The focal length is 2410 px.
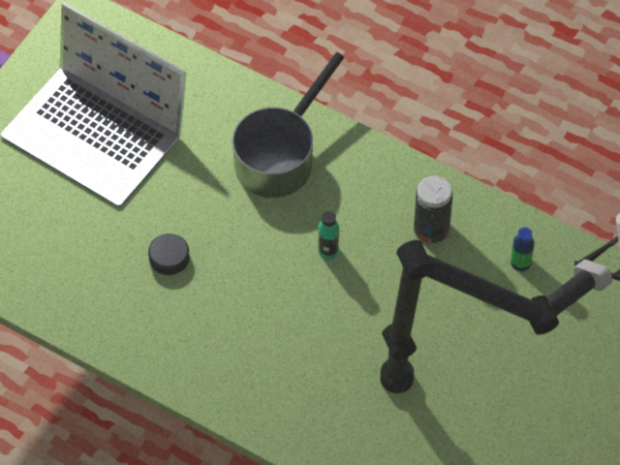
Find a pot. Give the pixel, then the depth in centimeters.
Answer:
(278, 144), 515.3 centimeters

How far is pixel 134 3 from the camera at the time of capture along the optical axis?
644.7 cm

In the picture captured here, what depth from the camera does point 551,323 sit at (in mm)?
4588

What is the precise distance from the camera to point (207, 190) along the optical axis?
16.720 ft

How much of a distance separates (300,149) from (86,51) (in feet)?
1.651

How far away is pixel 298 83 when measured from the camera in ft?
20.692

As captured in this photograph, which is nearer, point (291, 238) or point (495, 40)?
point (291, 238)

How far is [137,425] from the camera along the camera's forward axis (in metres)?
5.773

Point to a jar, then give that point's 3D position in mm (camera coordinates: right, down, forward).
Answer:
(433, 209), at (252, -46, 4912)

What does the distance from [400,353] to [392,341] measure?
0.091 ft

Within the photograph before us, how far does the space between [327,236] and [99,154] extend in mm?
553

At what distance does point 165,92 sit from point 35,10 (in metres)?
1.450

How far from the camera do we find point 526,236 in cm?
490.1

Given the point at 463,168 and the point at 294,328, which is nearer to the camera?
the point at 294,328

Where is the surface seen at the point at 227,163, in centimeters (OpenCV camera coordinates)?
(-17.6, -14.7, 513.3)

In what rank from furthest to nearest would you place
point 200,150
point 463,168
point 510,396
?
point 463,168
point 200,150
point 510,396

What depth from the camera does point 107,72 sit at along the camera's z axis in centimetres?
515.7

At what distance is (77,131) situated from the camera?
5.161 meters

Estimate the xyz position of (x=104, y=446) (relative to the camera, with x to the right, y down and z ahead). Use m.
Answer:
(-0.490, 0.509, 5.744)
